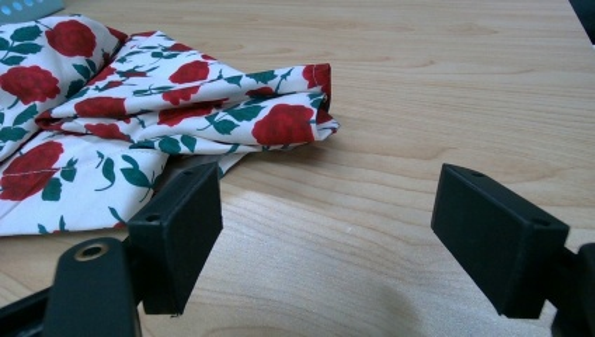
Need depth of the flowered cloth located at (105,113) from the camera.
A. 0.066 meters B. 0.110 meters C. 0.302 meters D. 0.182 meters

D

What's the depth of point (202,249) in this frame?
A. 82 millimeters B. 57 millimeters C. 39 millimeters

A

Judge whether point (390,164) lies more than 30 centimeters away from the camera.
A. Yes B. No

B

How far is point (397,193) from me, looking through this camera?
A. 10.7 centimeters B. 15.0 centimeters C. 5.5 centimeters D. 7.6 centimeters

B

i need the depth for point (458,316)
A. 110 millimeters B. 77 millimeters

A

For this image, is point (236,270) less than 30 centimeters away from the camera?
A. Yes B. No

A

